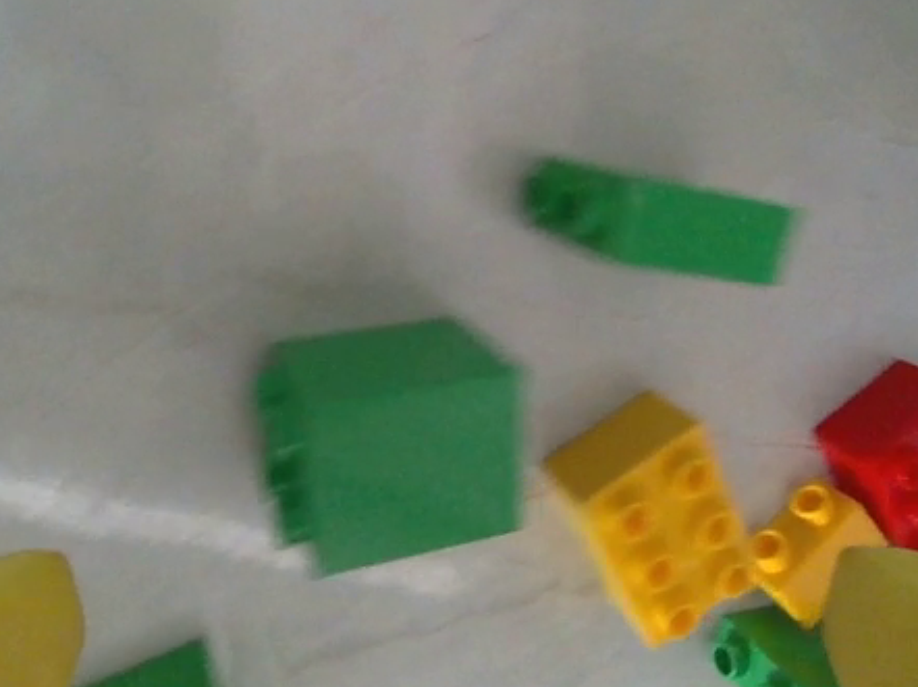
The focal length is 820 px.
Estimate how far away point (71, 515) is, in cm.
15.0
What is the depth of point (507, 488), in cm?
14.3
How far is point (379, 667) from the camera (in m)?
0.183
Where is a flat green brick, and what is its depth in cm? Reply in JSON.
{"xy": [655, 221], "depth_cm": 13.9}
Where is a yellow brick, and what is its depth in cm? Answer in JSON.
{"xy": [649, 511], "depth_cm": 16.8}
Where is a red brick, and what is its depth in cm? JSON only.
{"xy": [912, 449], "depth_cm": 19.7}
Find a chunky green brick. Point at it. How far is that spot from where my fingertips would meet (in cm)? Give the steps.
Where the fingertips would meet: pixel (452, 593), depth ≈ 9.3 cm
Chunky green brick: pixel (397, 438), depth ≈ 13.3 cm
Forward = object depth - fingertip depth = 13.3 - 9.3 = 4.0 cm
Right of the fingertips ≈ -0.9 cm
Down from the fingertips ≈ -1.0 cm
Straight-line distance = √(forward² + right² + down²) = √(4.0² + (-0.9)² + (-1.0)²) = 4.2 cm
